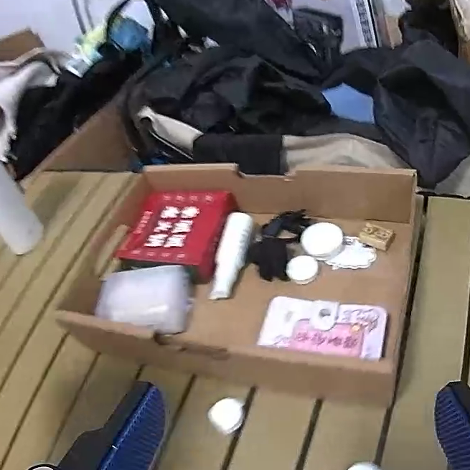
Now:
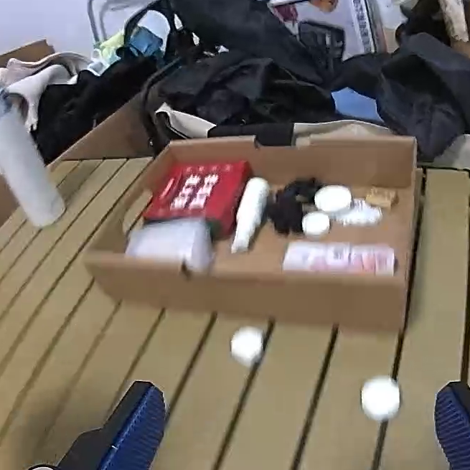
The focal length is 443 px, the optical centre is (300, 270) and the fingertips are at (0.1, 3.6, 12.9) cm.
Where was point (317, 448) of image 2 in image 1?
out of view
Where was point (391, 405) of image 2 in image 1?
out of view
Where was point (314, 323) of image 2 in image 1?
[297, 392]
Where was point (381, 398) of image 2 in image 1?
out of view
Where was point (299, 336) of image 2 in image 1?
[282, 404]
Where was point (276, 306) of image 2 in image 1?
[256, 374]
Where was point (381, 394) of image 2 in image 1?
out of view
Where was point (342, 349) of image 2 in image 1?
[327, 420]
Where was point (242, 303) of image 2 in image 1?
[221, 367]
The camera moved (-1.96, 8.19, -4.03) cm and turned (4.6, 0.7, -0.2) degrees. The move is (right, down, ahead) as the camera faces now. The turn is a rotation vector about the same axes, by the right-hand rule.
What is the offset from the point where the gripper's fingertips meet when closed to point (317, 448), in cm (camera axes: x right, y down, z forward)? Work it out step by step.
Same point in image 1: out of view, so can't triangulate
Depth ~ 31.8 cm
Right of the camera ~ 1.3 cm
Down from the camera ~ 13.6 cm
Offset = (right, down, depth) - fingertips = (1.3, 13.6, 31.8) - (0.1, 3.6, 12.9) = (1.2, 10.0, 18.9) cm
If I closed now, would that point be between the fingertips? no
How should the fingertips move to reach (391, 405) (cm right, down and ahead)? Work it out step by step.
Same point in image 1: out of view, so can't triangulate
Depth ~ 32.4 cm
Right of the camera ~ 7.0 cm
Down from the camera ~ 10.4 cm
Offset = (right, down, depth) - fingertips = (7.0, 10.4, 32.4) - (0.1, 3.6, 12.9) = (6.9, 6.8, 19.5) cm
If I closed now, would that point be between the fingertips? no
